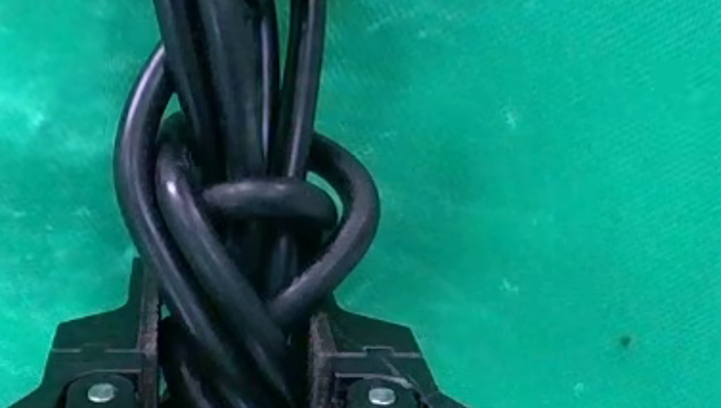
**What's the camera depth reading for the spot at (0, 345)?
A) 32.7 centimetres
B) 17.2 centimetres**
B

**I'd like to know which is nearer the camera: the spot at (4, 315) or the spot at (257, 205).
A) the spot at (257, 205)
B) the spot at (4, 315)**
A

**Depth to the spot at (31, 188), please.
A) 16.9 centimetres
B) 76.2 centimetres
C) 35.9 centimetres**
A

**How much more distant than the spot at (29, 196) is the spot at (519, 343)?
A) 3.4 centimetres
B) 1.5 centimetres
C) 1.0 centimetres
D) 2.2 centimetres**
A

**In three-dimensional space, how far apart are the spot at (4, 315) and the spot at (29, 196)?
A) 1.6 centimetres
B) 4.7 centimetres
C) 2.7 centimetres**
C

